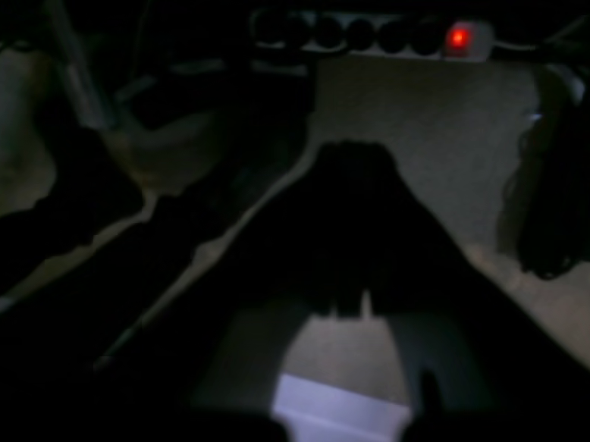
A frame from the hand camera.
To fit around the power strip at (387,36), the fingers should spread two inches.
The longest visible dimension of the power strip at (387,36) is thirteen inches.
